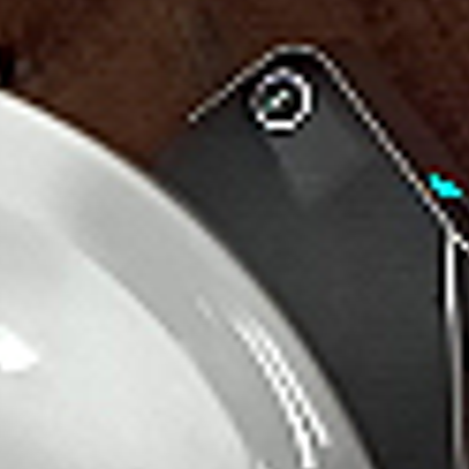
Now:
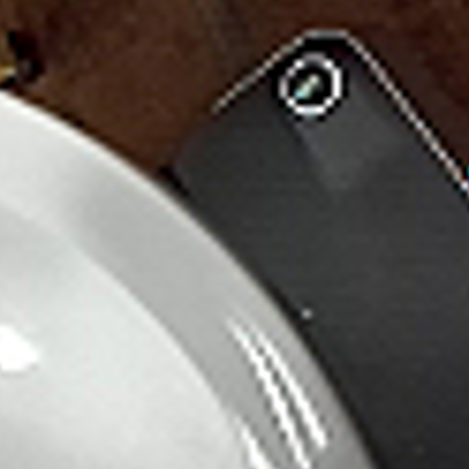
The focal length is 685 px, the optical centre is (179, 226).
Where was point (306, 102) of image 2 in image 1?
[276, 116]
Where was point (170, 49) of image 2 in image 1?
[148, 61]
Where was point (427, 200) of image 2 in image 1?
[391, 211]
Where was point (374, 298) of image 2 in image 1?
[341, 306]
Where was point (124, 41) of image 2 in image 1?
[103, 54]
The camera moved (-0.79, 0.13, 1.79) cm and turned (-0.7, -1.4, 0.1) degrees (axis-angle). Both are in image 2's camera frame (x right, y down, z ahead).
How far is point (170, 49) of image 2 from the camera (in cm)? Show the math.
In image 1: (148, 61)
Lens distortion: small
Corrected for the turn = (148, 61) rotated by (0.7, 1.4, -0.1) degrees = (164, 52)
Shift in x = 164 - 170 = -6 px, too small to triangulate
Estimated depth ≈ 103.1 cm
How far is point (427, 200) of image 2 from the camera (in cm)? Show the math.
In image 1: (391, 211)
Lens distortion: small
Corrected for the turn = (391, 211) rotated by (0.7, 1.4, -0.1) degrees = (410, 202)
Shift in x = 410 - 427 = -17 px
Pixels from centre = 410 - 179 = 231 px
Depth = (focal length × move right - pixels from centre × move ahead) / shift = (685 × (-0.79) - 231 × 1.79) / (-17) = (-541.15 - 413.49) / (-17) = -954.64 / (-17) = 56.2 cm
